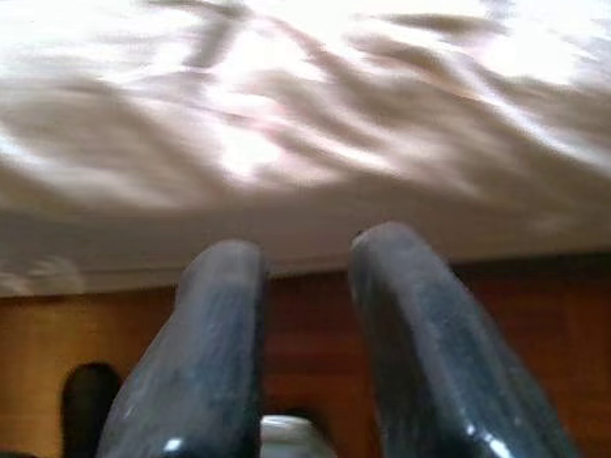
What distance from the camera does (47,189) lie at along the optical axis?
291 mm

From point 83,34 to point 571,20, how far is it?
0.832 ft

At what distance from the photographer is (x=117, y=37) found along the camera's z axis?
0.271m

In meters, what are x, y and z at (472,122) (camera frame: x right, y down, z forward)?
(0.092, -0.059, 0.288)

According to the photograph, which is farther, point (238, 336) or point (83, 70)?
point (83, 70)

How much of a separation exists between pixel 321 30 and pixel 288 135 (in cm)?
5.7

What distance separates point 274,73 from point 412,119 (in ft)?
0.259

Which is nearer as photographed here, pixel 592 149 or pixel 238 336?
pixel 238 336

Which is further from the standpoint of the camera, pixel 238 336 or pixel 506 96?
pixel 506 96

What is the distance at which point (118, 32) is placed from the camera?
27.1 cm

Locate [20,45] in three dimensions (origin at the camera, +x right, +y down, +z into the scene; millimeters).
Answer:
(-148, -95, 269)

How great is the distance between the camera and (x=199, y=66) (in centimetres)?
27.5

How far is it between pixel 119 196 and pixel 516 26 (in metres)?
0.234

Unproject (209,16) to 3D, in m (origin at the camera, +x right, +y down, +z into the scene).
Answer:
(-0.050, -0.111, 0.273)

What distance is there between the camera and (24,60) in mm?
271

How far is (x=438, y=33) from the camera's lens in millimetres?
272

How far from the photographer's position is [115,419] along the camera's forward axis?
0.062 meters

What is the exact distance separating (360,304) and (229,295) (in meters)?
0.030

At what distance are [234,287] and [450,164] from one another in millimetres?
247

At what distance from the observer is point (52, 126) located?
0.283m

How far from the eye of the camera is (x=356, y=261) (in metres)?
0.097
